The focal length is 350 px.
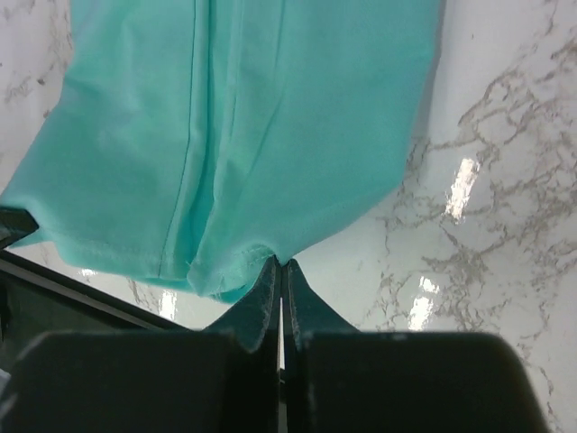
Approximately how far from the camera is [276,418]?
0.075 metres

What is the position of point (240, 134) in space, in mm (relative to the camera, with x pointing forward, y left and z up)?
(207, 27, 48)

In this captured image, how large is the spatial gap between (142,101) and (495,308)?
243mm

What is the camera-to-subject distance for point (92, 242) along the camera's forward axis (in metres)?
0.214

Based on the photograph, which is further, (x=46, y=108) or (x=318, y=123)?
(x=46, y=108)

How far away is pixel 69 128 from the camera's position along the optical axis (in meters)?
0.225

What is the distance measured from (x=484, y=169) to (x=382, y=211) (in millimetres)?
57

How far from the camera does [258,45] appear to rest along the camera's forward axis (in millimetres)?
197

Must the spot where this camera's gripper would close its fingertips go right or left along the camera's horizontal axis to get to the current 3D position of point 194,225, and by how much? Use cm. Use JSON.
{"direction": "left", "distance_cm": 5.7}

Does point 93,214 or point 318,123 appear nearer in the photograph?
point 318,123

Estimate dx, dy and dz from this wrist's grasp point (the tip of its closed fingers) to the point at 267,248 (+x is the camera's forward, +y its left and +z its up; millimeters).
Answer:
(7, 7, 7)

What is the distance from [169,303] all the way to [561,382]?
263 mm

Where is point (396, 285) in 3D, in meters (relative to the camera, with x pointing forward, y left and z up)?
(0.214, -0.066, -0.041)

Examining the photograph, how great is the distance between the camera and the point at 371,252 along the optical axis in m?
0.214

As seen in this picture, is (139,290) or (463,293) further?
(139,290)

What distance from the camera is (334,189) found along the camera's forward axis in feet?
0.623

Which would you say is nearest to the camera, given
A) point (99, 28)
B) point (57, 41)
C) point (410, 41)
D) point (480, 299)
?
point (410, 41)

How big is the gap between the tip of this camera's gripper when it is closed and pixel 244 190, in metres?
0.076

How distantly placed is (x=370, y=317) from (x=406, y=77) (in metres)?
0.143

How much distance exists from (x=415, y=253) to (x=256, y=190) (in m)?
0.100

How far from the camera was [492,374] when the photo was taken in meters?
0.031

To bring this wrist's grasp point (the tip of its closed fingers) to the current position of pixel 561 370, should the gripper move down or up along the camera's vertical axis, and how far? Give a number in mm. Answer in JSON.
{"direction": "down", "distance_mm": 64}

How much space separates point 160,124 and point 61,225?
8.5 centimetres

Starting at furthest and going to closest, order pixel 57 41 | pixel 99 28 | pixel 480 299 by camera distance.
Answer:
1. pixel 57 41
2. pixel 99 28
3. pixel 480 299

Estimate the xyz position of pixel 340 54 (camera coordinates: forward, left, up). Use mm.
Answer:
(183, -28, 85)

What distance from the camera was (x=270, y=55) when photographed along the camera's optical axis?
197 millimetres

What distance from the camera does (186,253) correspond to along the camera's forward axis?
8.67 inches
